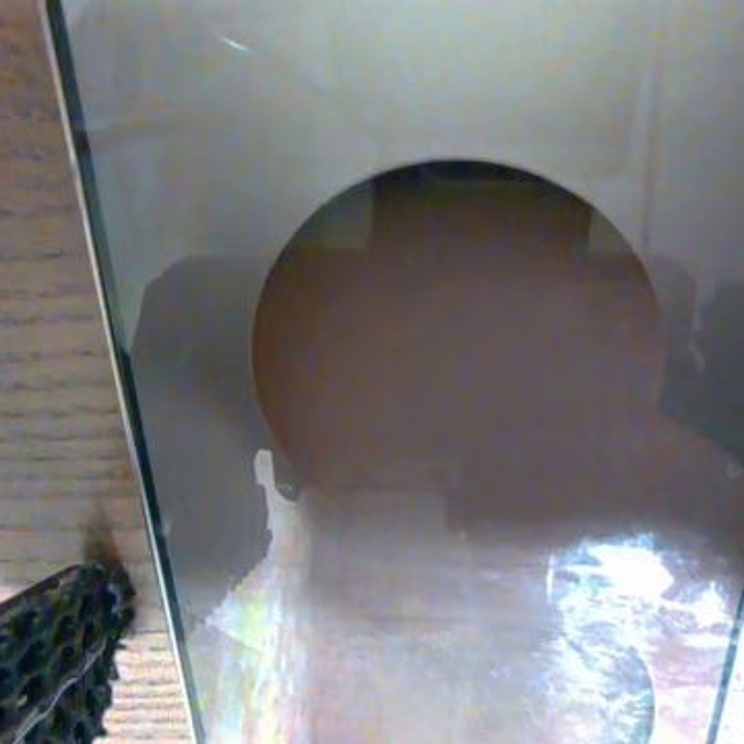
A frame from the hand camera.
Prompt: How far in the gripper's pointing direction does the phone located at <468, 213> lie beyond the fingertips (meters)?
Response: About 0.006 m

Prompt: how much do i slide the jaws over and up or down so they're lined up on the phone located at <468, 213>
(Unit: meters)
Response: 0.002 m to the right and 0.055 m up

